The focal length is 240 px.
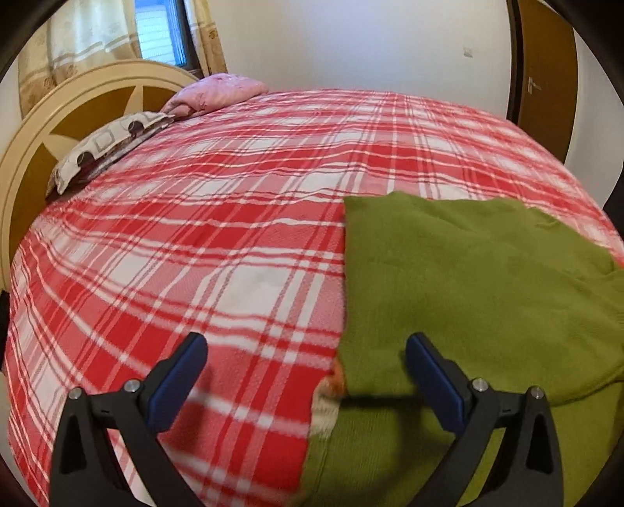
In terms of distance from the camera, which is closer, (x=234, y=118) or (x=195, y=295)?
(x=195, y=295)

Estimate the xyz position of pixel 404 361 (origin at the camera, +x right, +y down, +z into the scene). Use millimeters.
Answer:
(48, 46, 101)

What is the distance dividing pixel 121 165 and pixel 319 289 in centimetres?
79.8

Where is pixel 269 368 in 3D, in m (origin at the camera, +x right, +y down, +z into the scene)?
(-0.020, 0.057, 0.125)

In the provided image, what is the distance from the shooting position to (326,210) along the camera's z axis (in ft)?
0.73

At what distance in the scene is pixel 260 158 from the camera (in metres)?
0.35

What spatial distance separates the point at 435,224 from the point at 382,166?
15.3cm

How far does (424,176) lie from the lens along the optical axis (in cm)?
25.6

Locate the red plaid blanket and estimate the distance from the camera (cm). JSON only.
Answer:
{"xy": [218, 242], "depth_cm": 21.7}

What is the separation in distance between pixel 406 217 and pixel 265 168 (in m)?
0.23

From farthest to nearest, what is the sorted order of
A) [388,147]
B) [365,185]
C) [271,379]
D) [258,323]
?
[388,147]
[365,185]
[258,323]
[271,379]

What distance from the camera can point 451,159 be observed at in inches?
11.20

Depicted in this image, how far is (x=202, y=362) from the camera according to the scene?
99 millimetres

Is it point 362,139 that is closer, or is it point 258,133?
point 362,139

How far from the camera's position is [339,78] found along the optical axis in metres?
1.49

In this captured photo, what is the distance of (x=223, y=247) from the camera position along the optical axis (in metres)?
0.21

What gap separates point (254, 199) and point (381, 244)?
0.16 meters

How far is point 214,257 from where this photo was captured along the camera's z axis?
0.660ft

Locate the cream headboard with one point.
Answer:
[46,129]
